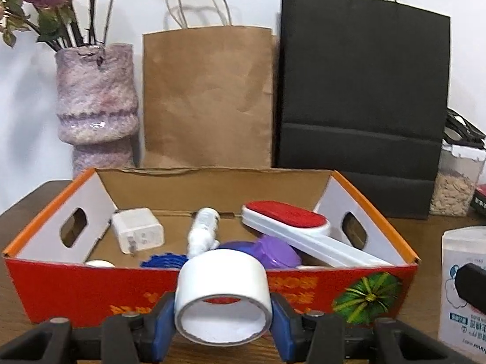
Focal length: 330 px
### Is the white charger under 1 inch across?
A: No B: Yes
A: No

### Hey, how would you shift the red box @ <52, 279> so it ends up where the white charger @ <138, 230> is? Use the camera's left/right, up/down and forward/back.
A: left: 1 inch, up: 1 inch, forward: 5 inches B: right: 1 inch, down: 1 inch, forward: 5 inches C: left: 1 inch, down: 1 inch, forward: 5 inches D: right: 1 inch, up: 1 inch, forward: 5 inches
D: right: 1 inch, up: 1 inch, forward: 5 inches

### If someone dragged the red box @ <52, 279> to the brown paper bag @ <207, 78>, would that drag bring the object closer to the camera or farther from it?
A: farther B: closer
A: farther

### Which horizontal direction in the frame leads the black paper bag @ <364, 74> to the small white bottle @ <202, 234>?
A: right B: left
B: left

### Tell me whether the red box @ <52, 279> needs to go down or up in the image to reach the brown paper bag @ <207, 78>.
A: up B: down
A: up

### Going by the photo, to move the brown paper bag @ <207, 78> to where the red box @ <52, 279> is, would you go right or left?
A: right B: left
B: left

